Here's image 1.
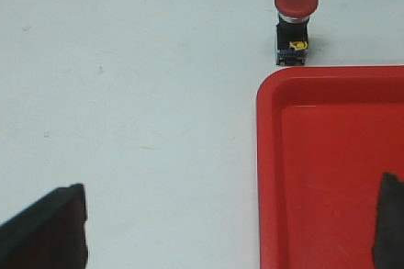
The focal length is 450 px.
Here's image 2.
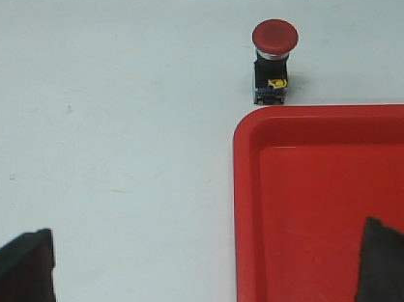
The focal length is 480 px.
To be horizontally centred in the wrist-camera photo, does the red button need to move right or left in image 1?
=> left
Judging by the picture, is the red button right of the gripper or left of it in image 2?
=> right
